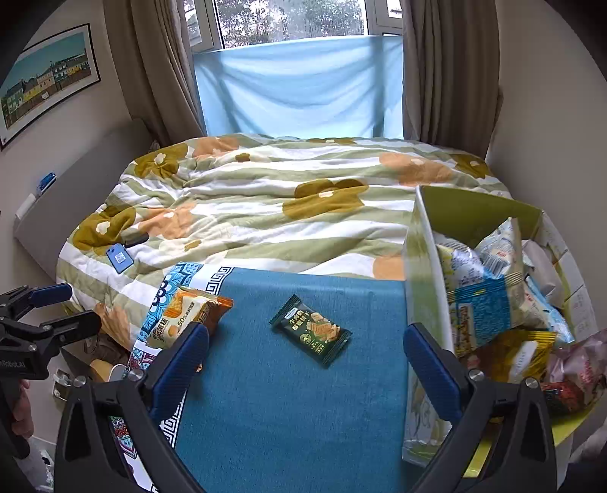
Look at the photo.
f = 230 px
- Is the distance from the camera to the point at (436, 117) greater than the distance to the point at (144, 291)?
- yep
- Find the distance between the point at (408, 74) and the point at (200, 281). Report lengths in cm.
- 120.3 centimeters
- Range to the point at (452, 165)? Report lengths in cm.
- 79.7 centimeters
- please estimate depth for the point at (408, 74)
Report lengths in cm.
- 76.0 centimeters
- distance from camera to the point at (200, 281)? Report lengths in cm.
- 34.1 centimeters
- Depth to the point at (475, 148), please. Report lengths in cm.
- 94.8 centimeters
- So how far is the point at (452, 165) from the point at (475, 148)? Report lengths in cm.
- 43.8 centimeters
